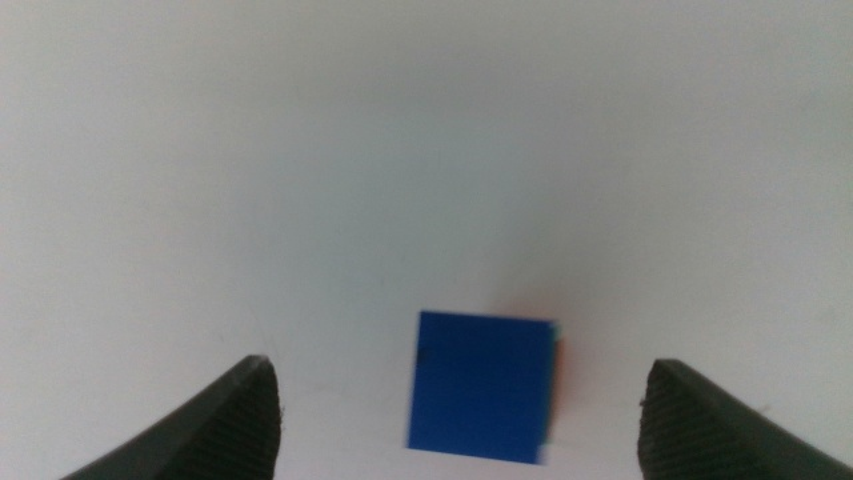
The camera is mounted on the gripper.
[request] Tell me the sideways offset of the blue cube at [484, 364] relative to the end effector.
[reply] right: 0.6 inches
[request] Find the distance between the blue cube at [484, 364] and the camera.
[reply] 8.6 inches
